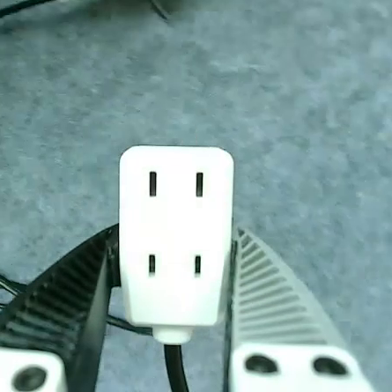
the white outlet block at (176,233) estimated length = 0.062 meters.
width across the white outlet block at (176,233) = 0.033 meters.
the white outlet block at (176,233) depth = 0.116 meters.
